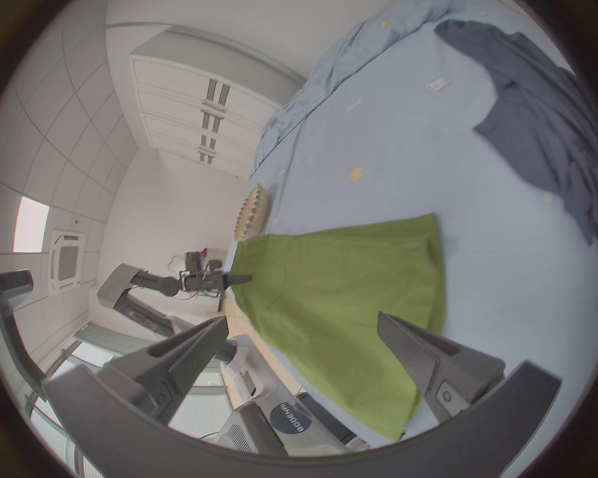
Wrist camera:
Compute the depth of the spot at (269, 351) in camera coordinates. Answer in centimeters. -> 38.2 centimeters
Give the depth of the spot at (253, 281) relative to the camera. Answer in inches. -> 18.3 inches
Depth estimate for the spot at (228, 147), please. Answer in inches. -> 68.7 inches
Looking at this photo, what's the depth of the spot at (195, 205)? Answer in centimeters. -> 311.5 centimeters
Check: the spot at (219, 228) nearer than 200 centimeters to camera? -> no
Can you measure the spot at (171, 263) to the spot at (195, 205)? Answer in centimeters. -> 137.2 centimeters
